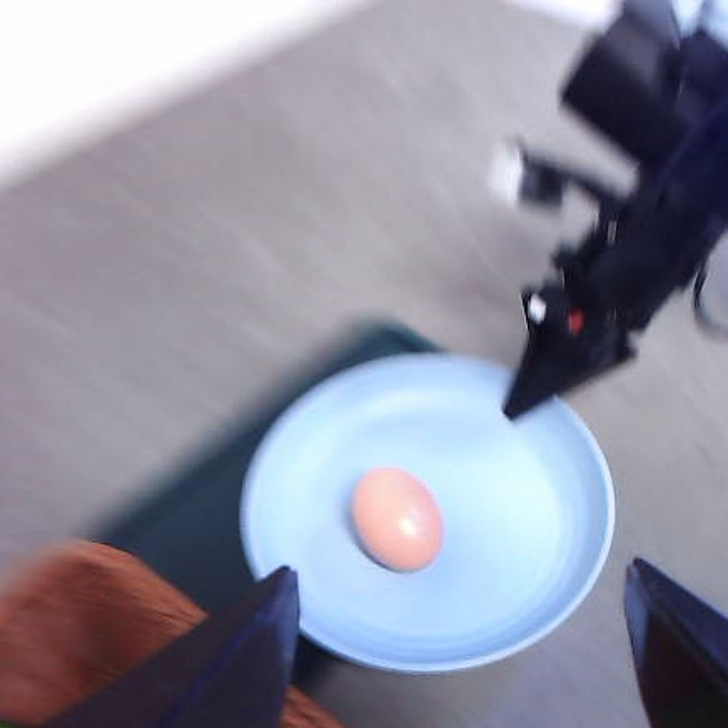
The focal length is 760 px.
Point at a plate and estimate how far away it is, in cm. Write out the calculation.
Position in the image: (521, 488)
Opposite edges: (242, 513), (613, 513)
Size in the image = 613 - 242 = 371 px
Physical size ~ 19.9 cm
Distance = focal length * physical size / size in the image = 760 * 19.9 / 371 = 40.8 cm
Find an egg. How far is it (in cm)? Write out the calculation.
Position in the image: (394, 508)
Opposite edges: (397, 468), (397, 570)
Size in the image = 570 - 468 = 102 px
Physical size ~ 5.6 cm
Distance = focal length * physical size / size in the image = 760 * 5.6 / 102 = 41.7 cm
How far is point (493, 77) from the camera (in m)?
0.876
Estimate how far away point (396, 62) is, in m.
0.888
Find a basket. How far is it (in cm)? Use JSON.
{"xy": [82, 613], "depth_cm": 40.2}
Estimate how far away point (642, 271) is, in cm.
39.3
